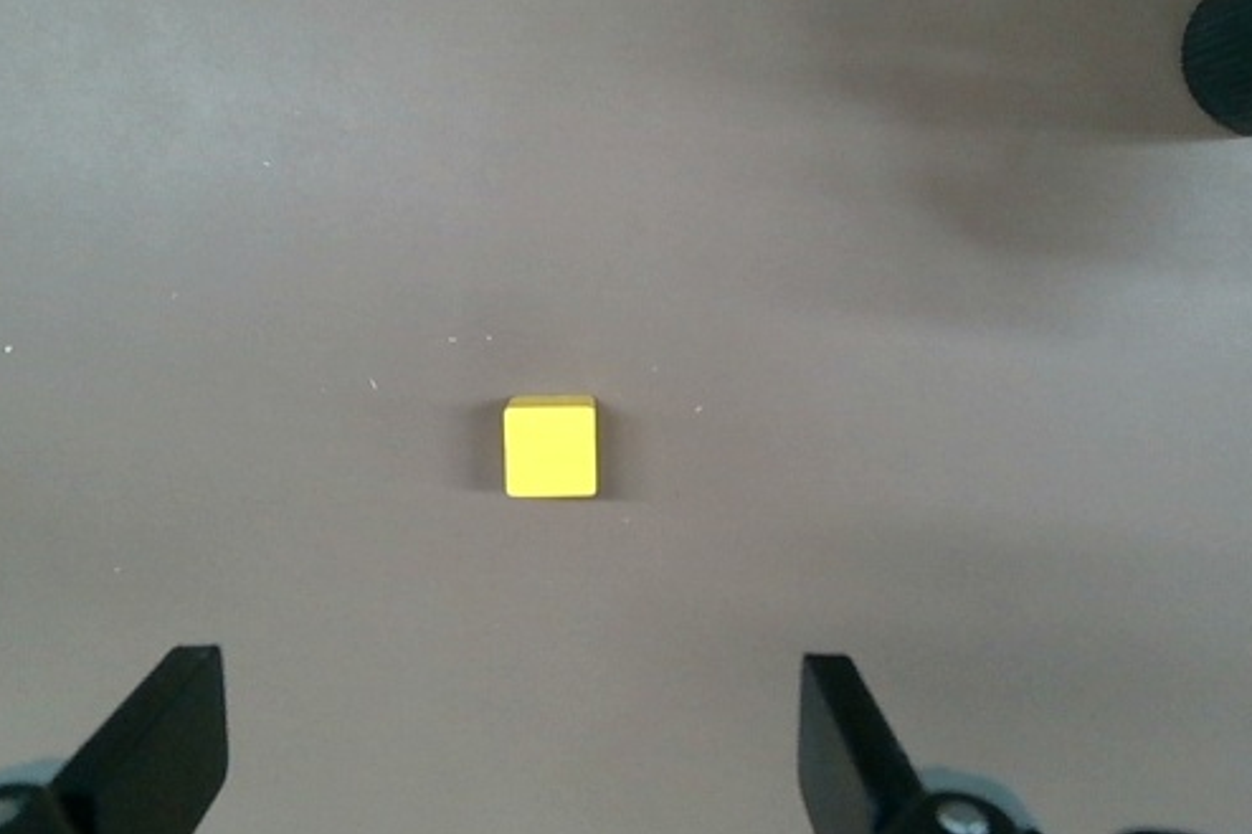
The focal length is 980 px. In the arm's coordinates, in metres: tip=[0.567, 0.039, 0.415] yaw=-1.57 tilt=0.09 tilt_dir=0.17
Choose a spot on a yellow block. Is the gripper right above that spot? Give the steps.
Yellow block: pixel (548, 432)
Spot straight below the gripper: (571, 412)
Gap right in the image ≈ -0.013 m
Gap up in the image ≈ -0.011 m
Image right, in the arm's axes = (cos(yaw), sin(yaw)) = (cos(-1.57), sin(-1.57)) = (0.001, -1.000)
Image up, in the arm's axes = (-sin(yaw), cos(yaw)) = (1.000, 0.001)
Move = gap right × image right + gap up × image up = -0.013 × (0.001, -1.000) + (-0.011) × (1.000, 0.001) = (-0.011, 0.013) m
New position = tip + move = (0.567, 0.039) + (-0.011, 0.013) = (0.556, 0.052) m
Distance to move = √((-0.011)² + 0.013²) = 0.017 m
Lined up (within 0.02 m)? 0.017 < 0.02, so yes
